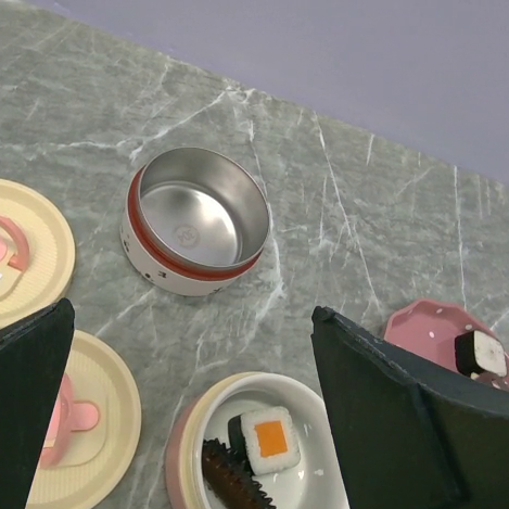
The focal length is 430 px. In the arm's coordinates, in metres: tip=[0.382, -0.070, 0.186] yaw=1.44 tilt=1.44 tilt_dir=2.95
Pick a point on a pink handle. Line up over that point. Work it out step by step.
Pink handle: at (20, 259)
Where the gripper would land: (104, 404)
Offset right in the picture ≈ -0.071 m
Offset up in the picture ≈ 0.086 m
Picture right, in the arm's axes = (cos(yaw), sin(yaw)) = (cos(1.44), sin(1.44)) = (0.130, 0.991)
Picture up, in the arm's axes = (-sin(yaw), cos(yaw)) = (-0.991, 0.130)
Move = offset right * picture right + offset up * picture up = -0.071 * (0.130, 0.991) + 0.086 * (-0.991, 0.130) = (-0.094, -0.059) m
Goal = tip + move = (0.382, -0.070) + (-0.094, -0.059) = (0.288, -0.129) m
Length of the move = sqrt((-0.094)^2 + (-0.059)^2) = 0.111 m
Lined up before the move (within 0.02 m)? 0.111 >= 0.02, so no
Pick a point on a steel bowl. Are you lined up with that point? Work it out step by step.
Steel bowl: at (201, 205)
Where the gripper would land: (104, 404)
Offset right in the picture ≈ 0.061 m
Offset up in the picture ≈ 0.178 m
Picture right, in the arm's axes = (cos(yaw), sin(yaw)) = (cos(1.44), sin(1.44)) = (0.130, 0.991)
Picture up, in the arm's axes = (-sin(yaw), cos(yaw)) = (-0.991, 0.130)
Move = offset right * picture right + offset up * picture up = 0.061 * (0.130, 0.991) + 0.178 * (-0.991, 0.130) = (-0.168, 0.084) m
Goal = tip + move = (0.382, -0.070) + (-0.168, 0.084) = (0.214, 0.014) m
Length of the move = sqrt((-0.168)^2 + 0.084^2) = 0.188 m
Lined up (within 0.02 m)? 0.188 >= 0.02, so no
